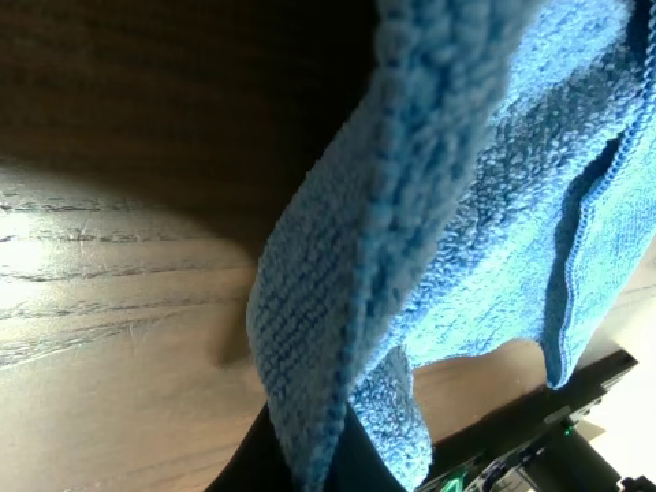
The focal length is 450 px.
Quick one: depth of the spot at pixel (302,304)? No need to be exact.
8 cm, roughly.
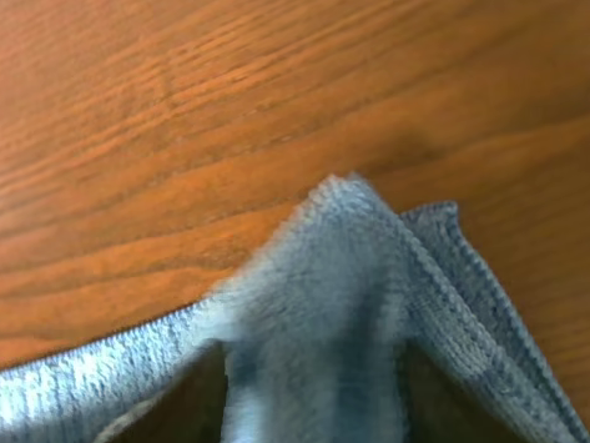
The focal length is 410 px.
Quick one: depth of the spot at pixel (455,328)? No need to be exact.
12 cm, roughly.
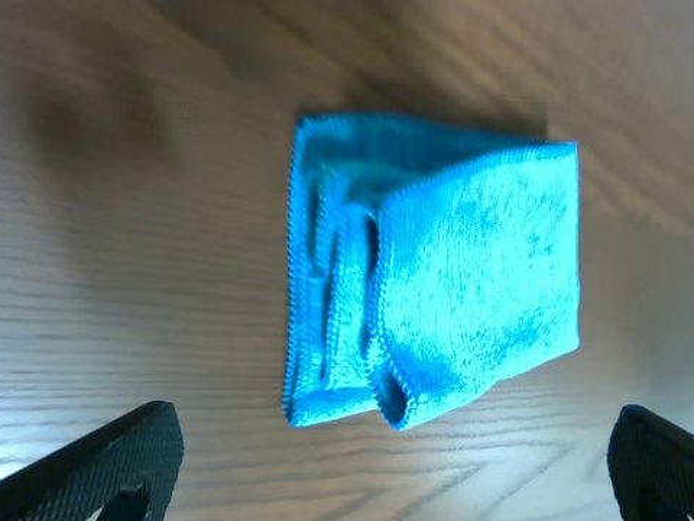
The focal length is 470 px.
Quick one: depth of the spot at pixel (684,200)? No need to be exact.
37 cm, roughly.
